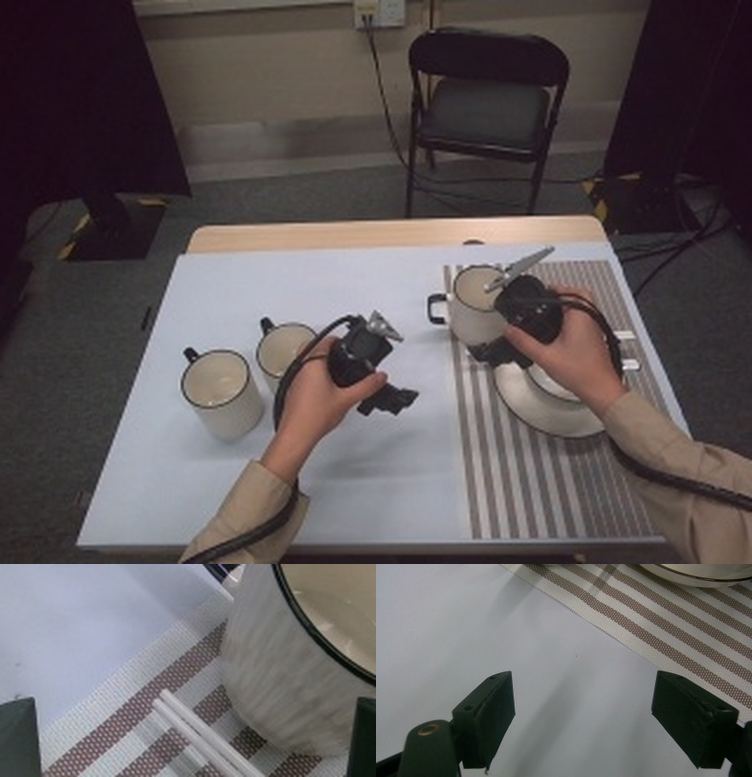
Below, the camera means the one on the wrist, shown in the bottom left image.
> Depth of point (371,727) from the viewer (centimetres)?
Close to 8.6cm.
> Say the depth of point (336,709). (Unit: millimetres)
Roughly 126mm from the viewpoint.
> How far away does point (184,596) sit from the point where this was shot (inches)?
It's roughly 8.6in from the lens.
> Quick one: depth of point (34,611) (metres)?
Approximately 0.209m.
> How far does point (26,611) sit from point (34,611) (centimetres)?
approx 0.4cm
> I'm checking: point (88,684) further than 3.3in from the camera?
Yes.
